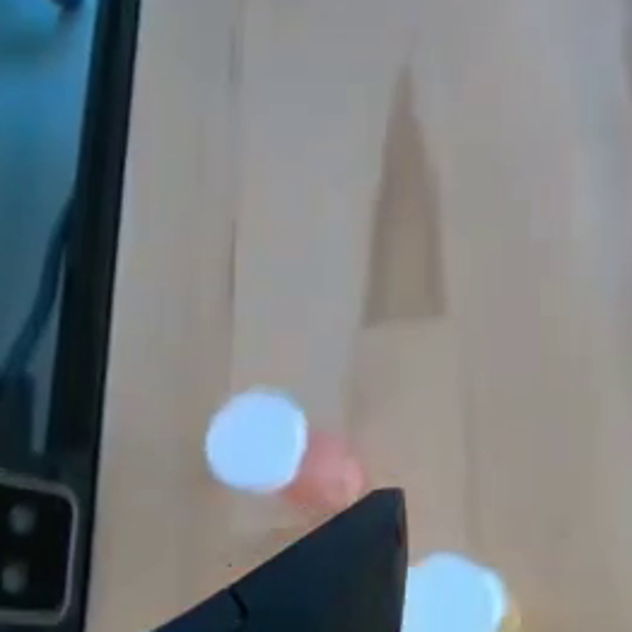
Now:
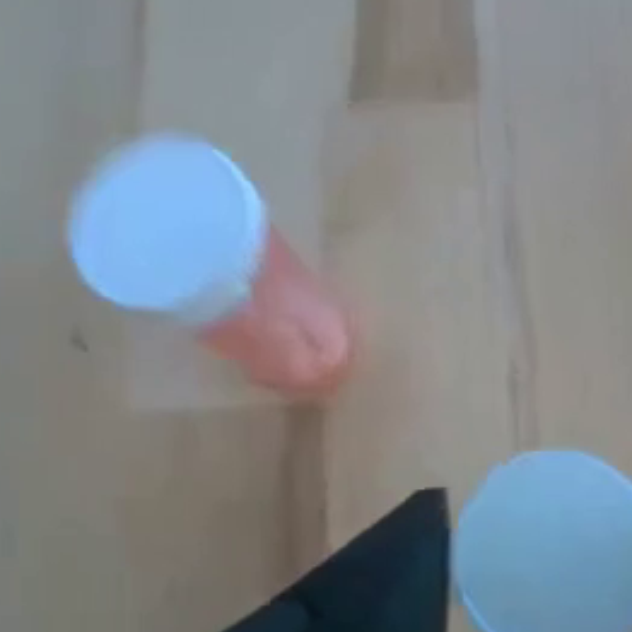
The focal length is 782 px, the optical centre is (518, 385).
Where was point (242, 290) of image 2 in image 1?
[295, 474]
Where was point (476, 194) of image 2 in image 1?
[444, 384]
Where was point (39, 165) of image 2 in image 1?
[172, 372]
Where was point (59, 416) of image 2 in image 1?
[186, 534]
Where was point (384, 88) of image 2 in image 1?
[387, 315]
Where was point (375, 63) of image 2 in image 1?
[380, 298]
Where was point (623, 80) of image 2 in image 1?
[538, 305]
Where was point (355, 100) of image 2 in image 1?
[368, 323]
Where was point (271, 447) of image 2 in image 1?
hidden
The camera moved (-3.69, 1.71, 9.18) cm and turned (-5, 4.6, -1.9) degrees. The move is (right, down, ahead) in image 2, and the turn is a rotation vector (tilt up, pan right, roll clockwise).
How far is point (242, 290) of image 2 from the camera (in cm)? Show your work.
In image 1: (295, 474)
Lens distortion: small
Without the rotation = (295, 474) rotated by (5, -4.6, 1.9) degrees = (225, 398)
Disparity in y = 398 - 290 = 108 px
Pixels from centre = 398 - 385 = 13 px
Depth = (focal length * move down - pixels from centre * move ahead) / disparity = (782 * 1.71 - 13 * 9.18) / 108 = (1337.22 - 119.34) / 108 = 1217.88 / 108 = 11.3 cm
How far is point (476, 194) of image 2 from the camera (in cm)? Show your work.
In image 1: (444, 384)
Lens distortion: small
Without the rotation = (444, 384) rotated by (5, -4.6, 1.9) degrees = (381, 312)
Disparity in y = 312 - 194 = 118 px
Pixels from centre = 312 - 385 = -73 px
Depth = (focal length * move down - pixels from centre * move ahead) / disparity = (782 * 1.71 - (-73) * 9.18) / 118 = (1337.22 - (-670.14)) / 118 = 2007.36 / 118 = 17.0 cm
